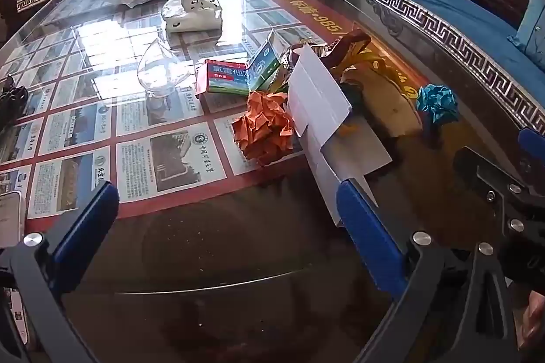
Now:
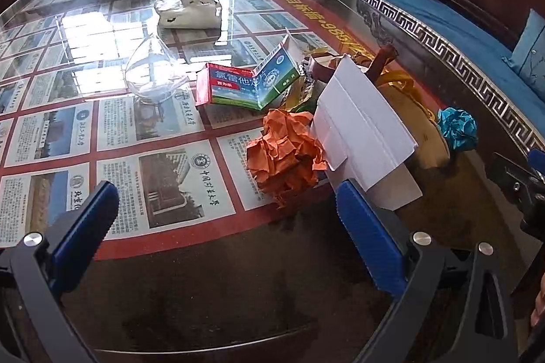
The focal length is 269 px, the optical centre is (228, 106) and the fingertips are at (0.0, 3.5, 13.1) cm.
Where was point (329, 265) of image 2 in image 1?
[306, 218]
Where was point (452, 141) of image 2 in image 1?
[431, 115]
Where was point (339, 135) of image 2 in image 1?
[303, 108]
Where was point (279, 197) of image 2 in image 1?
[259, 161]
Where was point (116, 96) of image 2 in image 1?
[131, 92]
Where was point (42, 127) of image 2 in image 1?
[69, 122]
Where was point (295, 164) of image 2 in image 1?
[269, 133]
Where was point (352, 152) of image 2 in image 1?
[312, 120]
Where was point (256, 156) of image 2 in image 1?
[239, 129]
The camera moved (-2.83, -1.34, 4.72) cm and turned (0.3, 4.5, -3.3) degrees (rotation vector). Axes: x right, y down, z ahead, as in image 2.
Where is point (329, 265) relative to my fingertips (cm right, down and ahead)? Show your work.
Match in image 1: (306, 218)
Lens distortion: too large to triangulate
Depth ≈ 14.8 cm
Right of the camera ≈ 6.7 cm
Down from the camera ≈ 10.6 cm
From the fingertips = (right, down, depth) - fingertips = (6.7, 10.6, 14.8) - (0.0, 3.5, 13.1) = (6.7, 7.1, 1.7) cm
Between the fingers? no
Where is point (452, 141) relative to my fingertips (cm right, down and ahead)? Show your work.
Match in image 1: (431, 115)
Lens distortion: too large to triangulate
Depth ≈ 21.2 cm
Right of the camera ≈ 23.9 cm
Down from the camera ≈ 3.7 cm
From the fingertips = (right, down, depth) - fingertips = (23.9, 3.7, 21.2) - (0.0, 3.5, 13.1) = (23.9, 0.2, 8.1) cm
Between the fingers? no
